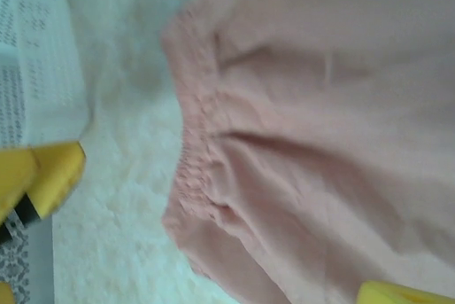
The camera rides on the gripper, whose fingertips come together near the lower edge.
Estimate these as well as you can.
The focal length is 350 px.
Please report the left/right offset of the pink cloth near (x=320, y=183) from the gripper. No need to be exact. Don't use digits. seven centimetres right
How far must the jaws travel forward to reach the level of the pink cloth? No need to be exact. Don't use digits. ten centimetres
